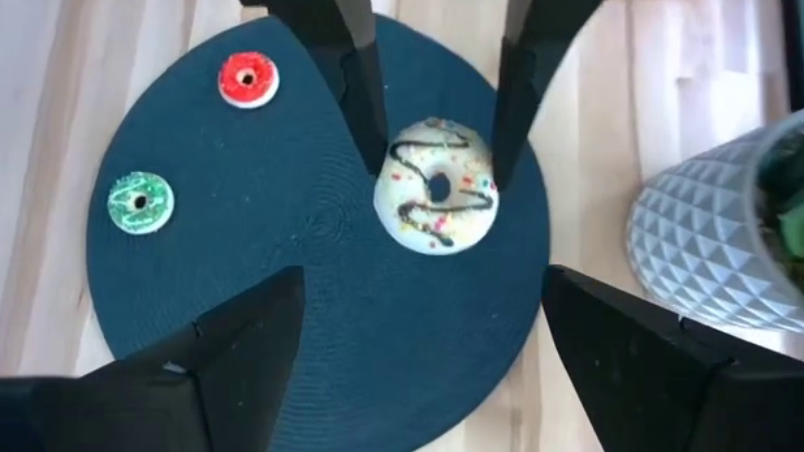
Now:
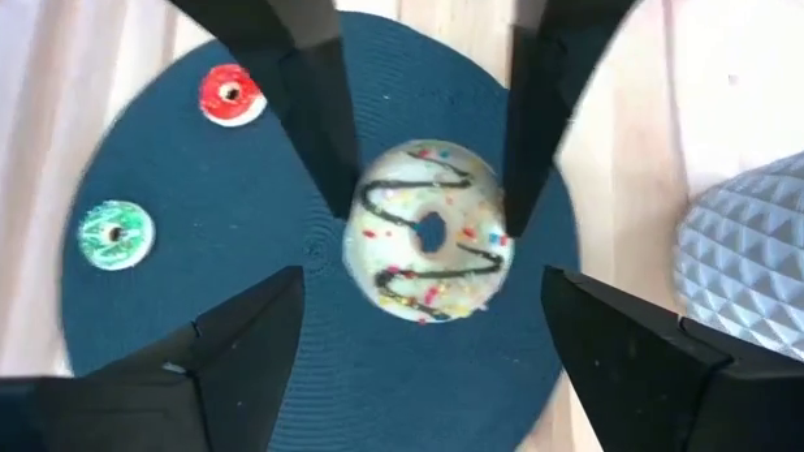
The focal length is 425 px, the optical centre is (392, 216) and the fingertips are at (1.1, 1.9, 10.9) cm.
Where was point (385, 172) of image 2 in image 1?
[409, 136]
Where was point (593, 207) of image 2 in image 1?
[562, 190]
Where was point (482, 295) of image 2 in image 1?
[477, 227]
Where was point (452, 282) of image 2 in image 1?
[456, 214]
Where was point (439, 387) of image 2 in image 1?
[429, 336]
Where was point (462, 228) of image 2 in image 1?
[463, 177]
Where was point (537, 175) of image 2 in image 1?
[516, 147]
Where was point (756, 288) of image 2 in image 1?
[710, 259]
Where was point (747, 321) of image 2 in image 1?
[708, 289]
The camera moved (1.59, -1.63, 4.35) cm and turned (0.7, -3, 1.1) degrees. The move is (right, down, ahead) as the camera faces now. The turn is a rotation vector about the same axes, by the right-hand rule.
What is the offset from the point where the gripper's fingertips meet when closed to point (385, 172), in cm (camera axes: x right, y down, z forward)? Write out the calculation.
Same point in image 1: (409, 136)
Lens distortion: small
Corrected for the turn = (409, 136) rotated by (-0.7, 3, -1.1) degrees = (430, 141)
Parallax in x = 430 − 385 = 45 px
Pixels from centre = 430 − 392 = 38 px
Depth = (focal length × move right − pixels from centre × move ahead) ÷ parallax = (425 × 1.59 − 38 × 4.35) ÷ 45 = (675.75 − 165.3) ÷ 45 = 510.45 ÷ 45 = 11.3 cm
Right of the camera = (x − centre x) × depth ÷ focal length = (385 − 392) × 11.3 ÷ 425 = -0.2 cm
Down from the camera = (y − centre y) × depth ÷ focal length = (172 − 216) × 11.3 ÷ 425 = -1.2 cm
Offset = (right, down, depth) − fingertips = (-0.2, -1.2, 11.3) − (1.1, 1.9, 10.9) = (-1.3, -3.1, 0.4) cm
Is that point where the fingertips would close? no
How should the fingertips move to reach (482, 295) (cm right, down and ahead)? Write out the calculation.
Same point in image 1: (477, 227)
Lens distortion: small
Corrected for the turn = (477, 227) rotated by (-0.7, 3, -1.1) degrees = (501, 230)
Parallax in y = 230 − 295 = -65 px
Pixels from centre = 230 − 216 = 14 px
Depth = (focal length × move down − pixels from centre × move ahead) ÷ parallax = (425 × (-1.63) − 14 × 4.35) ÷ (-65) = (-692.75 − 60.9) ÷ (-65) = -753.65 ÷ (-65) = 11.6 cm
Right of the camera = (x − centre x) × depth ÷ focal length = (482 − 392) × 11.6 ÷ 425 = 2.5 cm
Down from the camera = (y − centre y) × depth ÷ focal length = (295 − 216) × 11.6 ÷ 425 = 2.2 cm
Offset = (right, down, depth) − fingertips = (2.5, 2.2, 11.6) − (1.1, 1.9, 10.9) = (1.4, 0.3, 0.7) cm
Is that point where the fingertips would close? maybe
